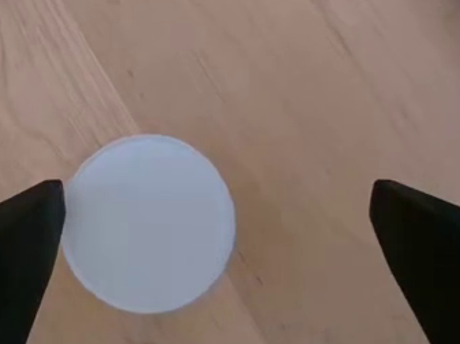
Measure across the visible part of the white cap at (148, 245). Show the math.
Physical span ~ 4.4 cm
Edge pixels: (148, 134), (148, 313)
Apparent span = 313 - 134 = 179 px
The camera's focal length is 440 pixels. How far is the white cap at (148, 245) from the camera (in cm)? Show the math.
Distance = focal length * physical span / apparent span = 440 * 4.4 / 179 = 10.8 cm
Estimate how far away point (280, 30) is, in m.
0.19
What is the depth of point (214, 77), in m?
0.18
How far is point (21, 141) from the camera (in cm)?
17.5
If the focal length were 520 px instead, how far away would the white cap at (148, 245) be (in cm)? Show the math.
Distance = focal length * physical span / apparent span = 520 * 4.4 / 179 = 12.8 cm
